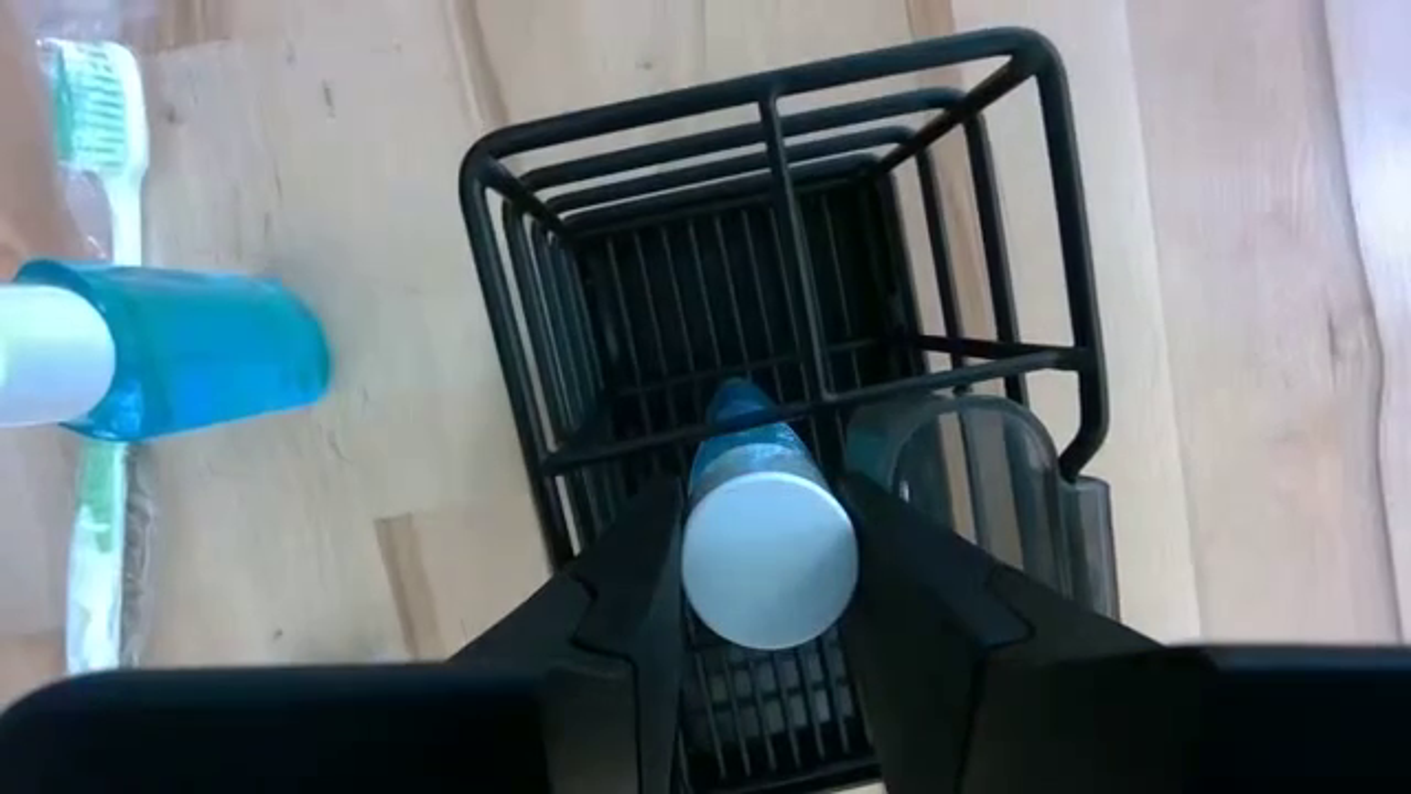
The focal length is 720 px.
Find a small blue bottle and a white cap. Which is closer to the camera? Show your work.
Small blue bottle: pixel (217, 338), depth ≈ 14.5 cm
White cap: pixel (56, 340), depth ≈ 10.9 cm
Comparison: 10.9 < 14.5
Closer to the camera: white cap
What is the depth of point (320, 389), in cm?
18.5
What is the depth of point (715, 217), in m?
0.18
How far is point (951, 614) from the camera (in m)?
0.07
